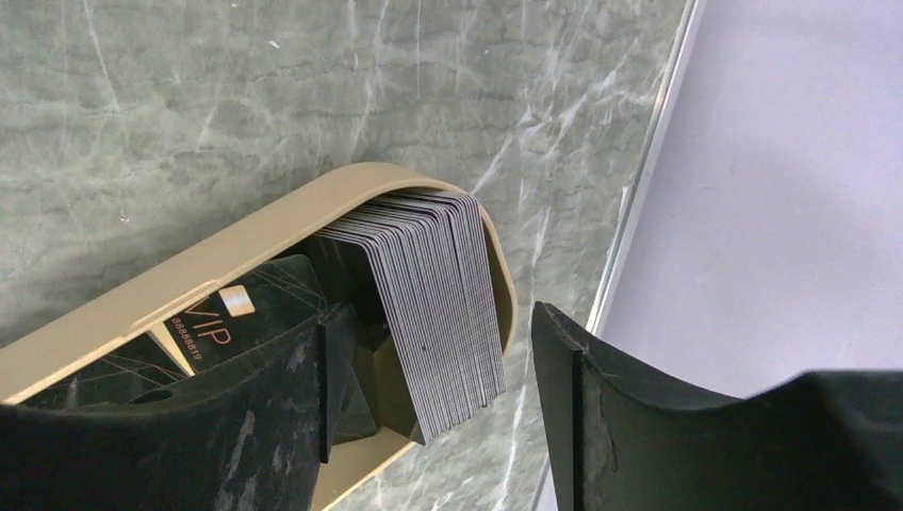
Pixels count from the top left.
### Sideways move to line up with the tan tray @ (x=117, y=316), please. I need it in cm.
8.9 cm left

